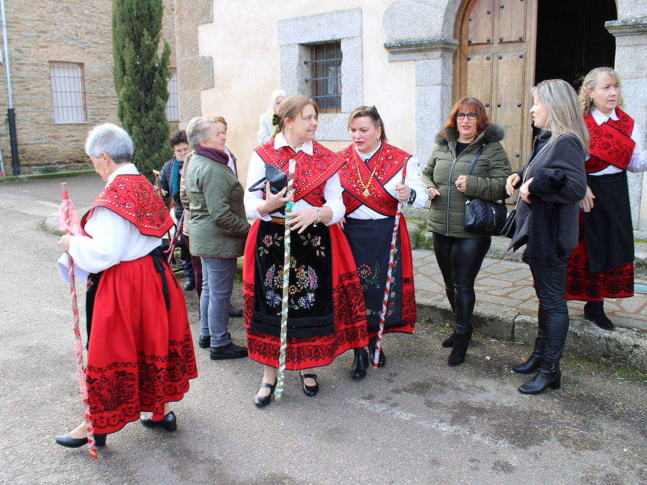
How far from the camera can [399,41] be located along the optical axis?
6.92 m

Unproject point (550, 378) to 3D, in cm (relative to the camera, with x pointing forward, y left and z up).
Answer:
(359, -137, -82)

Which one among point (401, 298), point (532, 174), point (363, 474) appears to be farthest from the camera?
point (401, 298)

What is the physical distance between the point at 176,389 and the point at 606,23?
4.88m

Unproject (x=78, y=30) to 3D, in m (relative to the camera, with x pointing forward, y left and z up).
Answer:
(16.65, 6.82, 5.90)

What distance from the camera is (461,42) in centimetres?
691

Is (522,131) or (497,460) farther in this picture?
(522,131)

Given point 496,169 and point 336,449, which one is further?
point 496,169

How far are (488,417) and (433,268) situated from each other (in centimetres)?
273

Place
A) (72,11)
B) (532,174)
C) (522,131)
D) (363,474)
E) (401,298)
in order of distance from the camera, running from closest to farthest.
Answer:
(363,474) → (532,174) → (401,298) → (522,131) → (72,11)

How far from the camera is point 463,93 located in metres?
7.00

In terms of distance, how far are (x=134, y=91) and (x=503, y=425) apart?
31.2 ft

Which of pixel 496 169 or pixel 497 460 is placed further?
pixel 496 169

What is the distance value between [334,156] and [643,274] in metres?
3.34

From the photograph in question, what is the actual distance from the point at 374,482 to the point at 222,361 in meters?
1.84

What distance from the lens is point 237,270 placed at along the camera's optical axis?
20.7ft

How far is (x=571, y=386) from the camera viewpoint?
12.0 ft

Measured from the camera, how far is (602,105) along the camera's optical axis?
3.88 m

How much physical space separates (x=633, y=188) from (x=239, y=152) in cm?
530

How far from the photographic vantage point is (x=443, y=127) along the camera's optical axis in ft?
13.3

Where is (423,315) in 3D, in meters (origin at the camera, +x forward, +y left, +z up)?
(4.92, -0.83, -0.61)

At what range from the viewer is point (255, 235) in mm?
3660

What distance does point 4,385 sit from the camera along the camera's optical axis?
3.90 metres
